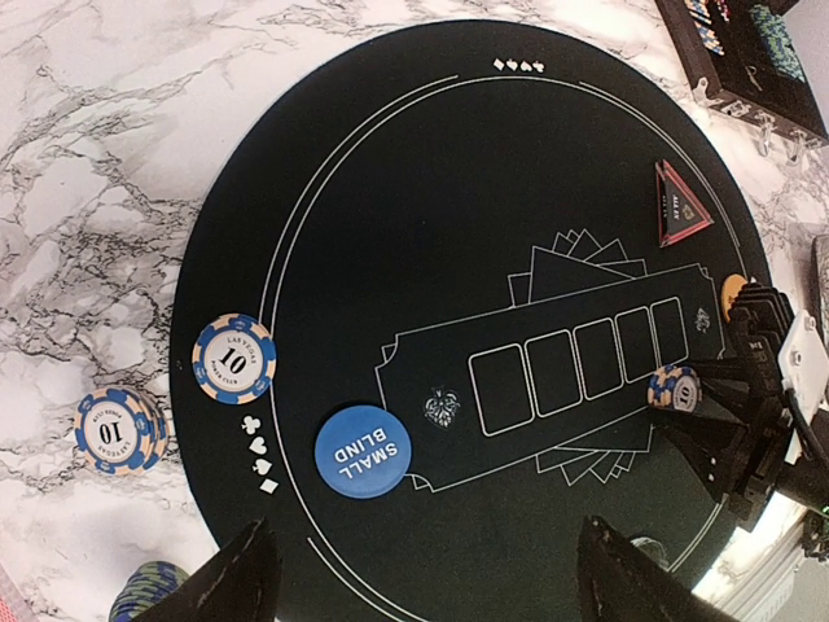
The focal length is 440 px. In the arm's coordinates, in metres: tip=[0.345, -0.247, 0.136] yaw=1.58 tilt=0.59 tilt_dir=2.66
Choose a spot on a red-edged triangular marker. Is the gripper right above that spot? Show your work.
Red-edged triangular marker: at (683, 217)
Where the gripper would land: (353, 447)
Offset right in the image: about 0.243 m
Offset up in the image: about 0.143 m
Image right, in the arm's axes = (cos(yaw), sin(yaw)) = (cos(1.58), sin(1.58)) = (-0.009, 1.000)
Image up, in the arm's axes = (-sin(yaw), cos(yaw)) = (-1.000, -0.009)
Move = offset right * image right + offset up * image up = 0.243 * (-0.009, 1.000) + 0.143 * (-1.000, -0.009) = (-0.145, 0.242) m
Goal = tip + move = (0.345, -0.247) + (-0.145, 0.242) = (0.200, -0.005) m
Distance to move = sqrt((-0.145)^2 + 0.242^2) = 0.282 m
Lined up (within 0.02 m)? 0.282 >= 0.02, so no
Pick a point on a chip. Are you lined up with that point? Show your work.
Chip: at (235, 350)
Where the gripper would land: (353, 447)
Offset right in the image: about -0.056 m
Offset up in the image: about 0.048 m
Image right, in the arm's axes = (cos(yaw), sin(yaw)) = (cos(1.58), sin(1.58)) = (-0.009, 1.000)
Image up, in the arm's axes = (-sin(yaw), cos(yaw)) = (-1.000, -0.009)
Move = offset right * image right + offset up * image up = -0.056 * (-0.009, 1.000) + 0.048 * (-1.000, -0.009) = (-0.047, -0.056) m
Goal = tip + move = (0.345, -0.247) + (-0.047, -0.056) = (0.298, -0.303) m
Distance to move = sqrt((-0.047)^2 + (-0.056)^2) = 0.073 m
Lined up (within 0.02 m)? 0.073 >= 0.02, so no
